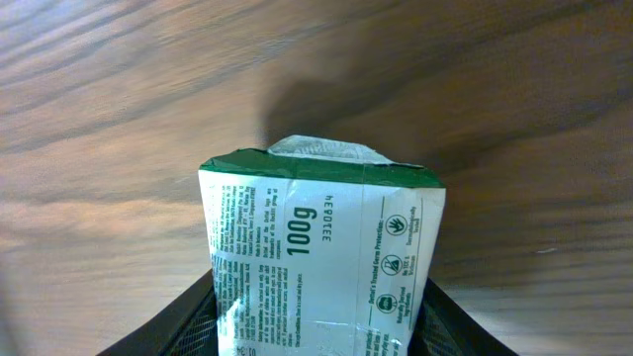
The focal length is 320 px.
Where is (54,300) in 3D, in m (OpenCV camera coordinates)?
(-0.136, 0.065, 0.167)

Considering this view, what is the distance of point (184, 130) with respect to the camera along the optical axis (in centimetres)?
11.4

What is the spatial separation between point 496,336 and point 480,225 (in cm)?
3.5

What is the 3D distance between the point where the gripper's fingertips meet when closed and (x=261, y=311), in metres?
0.026

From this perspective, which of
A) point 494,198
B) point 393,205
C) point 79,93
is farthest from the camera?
point 79,93

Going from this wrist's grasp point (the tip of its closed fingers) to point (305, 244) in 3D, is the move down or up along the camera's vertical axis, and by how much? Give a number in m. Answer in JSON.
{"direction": "up", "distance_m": 0.021}

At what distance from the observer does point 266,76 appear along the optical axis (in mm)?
99

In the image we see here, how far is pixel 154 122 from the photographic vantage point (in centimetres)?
11.8

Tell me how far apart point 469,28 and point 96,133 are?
138mm

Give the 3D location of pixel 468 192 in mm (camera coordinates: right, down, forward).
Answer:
(42, 4, 88)

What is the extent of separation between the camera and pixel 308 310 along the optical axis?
71 millimetres

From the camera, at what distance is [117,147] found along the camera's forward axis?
127mm

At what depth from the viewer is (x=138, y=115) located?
0.120m

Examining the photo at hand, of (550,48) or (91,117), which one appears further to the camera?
(91,117)

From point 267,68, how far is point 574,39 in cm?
7.8

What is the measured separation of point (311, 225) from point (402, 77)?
0.160 ft

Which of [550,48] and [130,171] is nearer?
[550,48]

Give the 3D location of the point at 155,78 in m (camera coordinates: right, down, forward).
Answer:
(-0.056, -0.035, 0.114)

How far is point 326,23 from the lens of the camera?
9.0cm

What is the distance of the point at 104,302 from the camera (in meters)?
0.153

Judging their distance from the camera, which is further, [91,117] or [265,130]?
[91,117]

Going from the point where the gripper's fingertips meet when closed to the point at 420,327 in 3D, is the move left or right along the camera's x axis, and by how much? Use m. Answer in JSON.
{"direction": "right", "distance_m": 0.023}

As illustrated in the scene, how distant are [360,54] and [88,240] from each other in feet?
0.475

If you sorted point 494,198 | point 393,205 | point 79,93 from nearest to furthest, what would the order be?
point 393,205, point 494,198, point 79,93

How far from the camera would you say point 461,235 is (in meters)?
0.091

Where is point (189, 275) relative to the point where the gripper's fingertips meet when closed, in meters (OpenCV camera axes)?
(-0.050, 0.005, 0.035)

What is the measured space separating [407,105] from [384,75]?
0.034 feet
